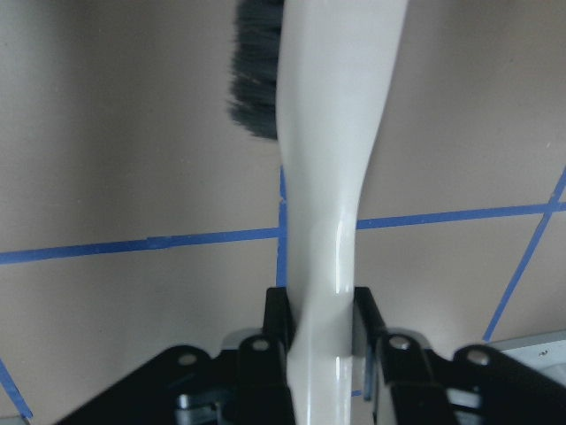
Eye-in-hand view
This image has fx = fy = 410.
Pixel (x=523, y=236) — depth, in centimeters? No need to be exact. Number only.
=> 38
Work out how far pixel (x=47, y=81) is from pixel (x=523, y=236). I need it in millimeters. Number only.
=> 395
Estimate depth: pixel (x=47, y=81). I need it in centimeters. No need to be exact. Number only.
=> 23
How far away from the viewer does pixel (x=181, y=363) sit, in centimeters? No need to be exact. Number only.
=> 10
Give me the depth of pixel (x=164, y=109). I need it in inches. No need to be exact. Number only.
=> 10
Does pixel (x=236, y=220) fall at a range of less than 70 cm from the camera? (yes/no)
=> Yes
